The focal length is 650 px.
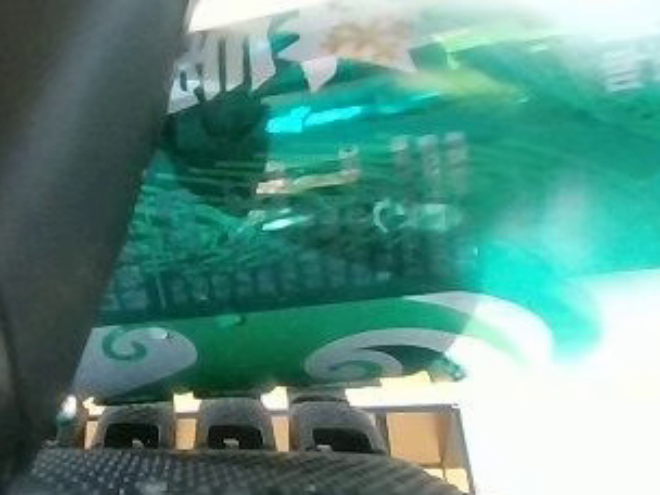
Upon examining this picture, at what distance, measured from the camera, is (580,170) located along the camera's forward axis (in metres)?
0.088

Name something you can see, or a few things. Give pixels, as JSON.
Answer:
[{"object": "can", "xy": [413, 209]}]

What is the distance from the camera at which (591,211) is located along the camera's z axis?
0.089m

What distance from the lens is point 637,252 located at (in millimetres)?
92

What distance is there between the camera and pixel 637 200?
9.0cm
